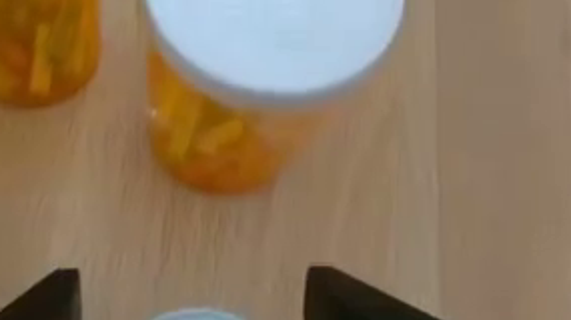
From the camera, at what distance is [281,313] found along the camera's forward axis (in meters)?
0.157

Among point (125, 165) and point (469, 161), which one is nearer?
point (125, 165)

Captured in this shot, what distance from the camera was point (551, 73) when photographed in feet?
0.743

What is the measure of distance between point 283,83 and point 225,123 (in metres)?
0.020

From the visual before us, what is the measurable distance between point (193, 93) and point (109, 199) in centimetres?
5.7

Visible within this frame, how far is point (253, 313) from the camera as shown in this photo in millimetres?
155

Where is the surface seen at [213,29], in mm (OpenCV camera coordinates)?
(-12, -21, 105)

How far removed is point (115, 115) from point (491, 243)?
4.39 inches

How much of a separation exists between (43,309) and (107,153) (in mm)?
85

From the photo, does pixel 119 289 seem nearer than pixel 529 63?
Yes

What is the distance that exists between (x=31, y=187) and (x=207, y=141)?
0.175ft

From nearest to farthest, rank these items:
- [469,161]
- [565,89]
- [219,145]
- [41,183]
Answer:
[219,145] < [41,183] < [469,161] < [565,89]

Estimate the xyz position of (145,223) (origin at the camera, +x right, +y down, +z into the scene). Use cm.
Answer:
(-3.5, 1.6, 15.8)

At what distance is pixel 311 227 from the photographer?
0.166 m

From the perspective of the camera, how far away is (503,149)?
0.211 metres

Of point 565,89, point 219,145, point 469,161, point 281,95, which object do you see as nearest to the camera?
point 281,95

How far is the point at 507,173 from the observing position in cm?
20.8

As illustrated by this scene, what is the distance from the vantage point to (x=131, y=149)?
16.3 cm

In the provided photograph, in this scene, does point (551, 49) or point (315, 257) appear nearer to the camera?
point (315, 257)

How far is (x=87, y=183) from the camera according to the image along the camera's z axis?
158 mm

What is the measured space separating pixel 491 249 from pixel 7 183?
0.135 metres

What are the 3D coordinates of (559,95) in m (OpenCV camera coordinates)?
(0.082, -0.020, 0.225)

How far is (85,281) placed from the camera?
5.89 inches
